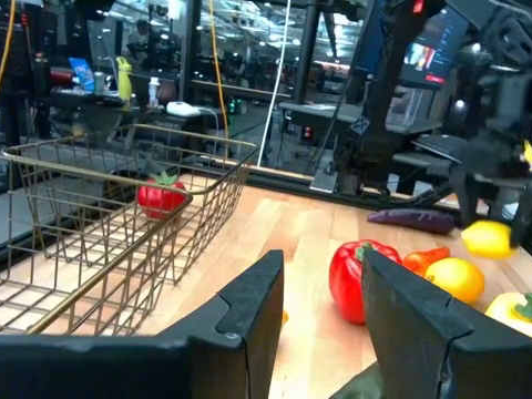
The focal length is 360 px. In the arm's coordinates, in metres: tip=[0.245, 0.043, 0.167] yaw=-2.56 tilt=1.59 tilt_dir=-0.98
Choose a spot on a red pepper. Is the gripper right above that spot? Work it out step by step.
Red pepper: at (347, 261)
Going straight down, the gripper lands: below the picture
Error right in the picture ≈ 0.064 m
Error up in the picture ≈ 0.238 m
Picture right, in the arm's axes = (cos(yaw), sin(yaw)) = (cos(-2.56), sin(-2.56)) = (-0.836, -0.549)
Picture up, in the arm's axes = (-sin(yaw), cos(yaw)) = (0.549, -0.836)
Move = error right · picture right + error up · picture up = 0.064 · (-0.836, -0.549) + 0.238 · (0.549, -0.836) = (0.077, -0.234) m
New position = tip + move = (0.245, 0.043) + (0.077, -0.234) = (0.322, -0.191) m
Distance to move = √(0.077² + (-0.234)²) = 0.246 m
Lined up (within 0.02 m)? 0.246 ≥ 0.02, so no
